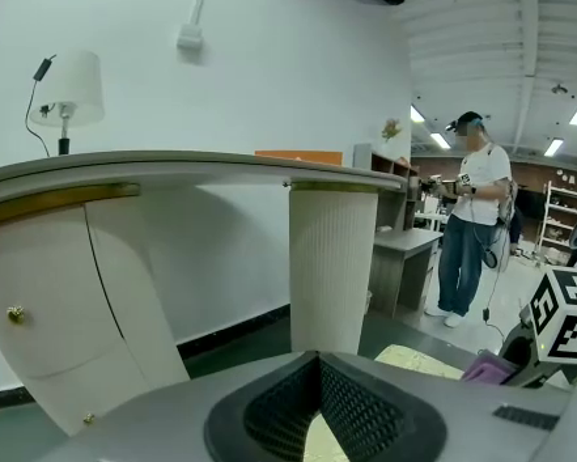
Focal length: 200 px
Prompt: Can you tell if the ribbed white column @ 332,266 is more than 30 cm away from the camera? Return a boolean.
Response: true

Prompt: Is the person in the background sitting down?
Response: No, the person is standing.

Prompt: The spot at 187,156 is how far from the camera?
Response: approx. 24.8 cm

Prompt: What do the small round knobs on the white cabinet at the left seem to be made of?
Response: Gold-coloured metal

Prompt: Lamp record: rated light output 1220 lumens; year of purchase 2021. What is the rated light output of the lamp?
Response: The lamp's rated light output is 1220 lumens.

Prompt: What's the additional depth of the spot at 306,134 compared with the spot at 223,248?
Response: approx. 16.8 cm

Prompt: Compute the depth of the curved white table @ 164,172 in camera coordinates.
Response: approx. 24.0 cm

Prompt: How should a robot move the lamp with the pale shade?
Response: Grip its stem, not the shade

